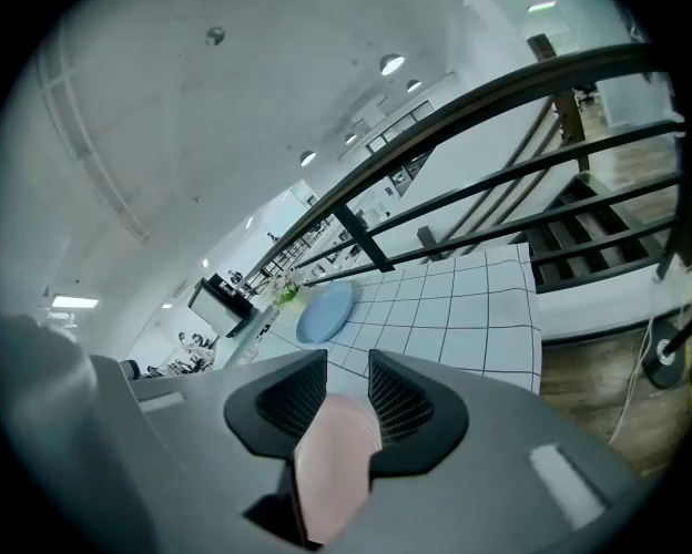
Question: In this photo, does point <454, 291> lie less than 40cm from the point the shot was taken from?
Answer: Yes.

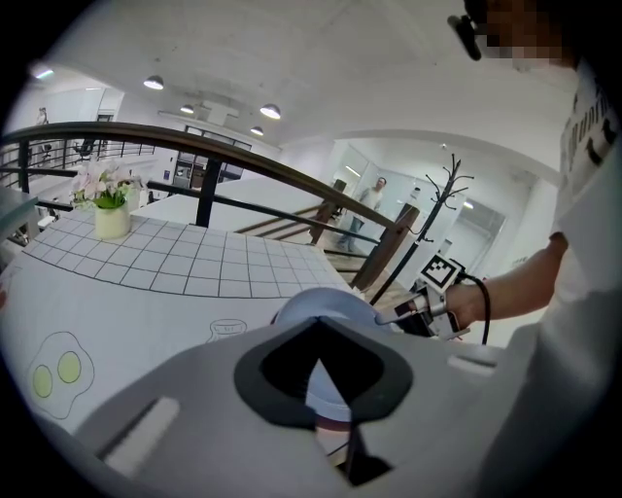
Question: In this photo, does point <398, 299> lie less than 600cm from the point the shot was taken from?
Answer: Yes.

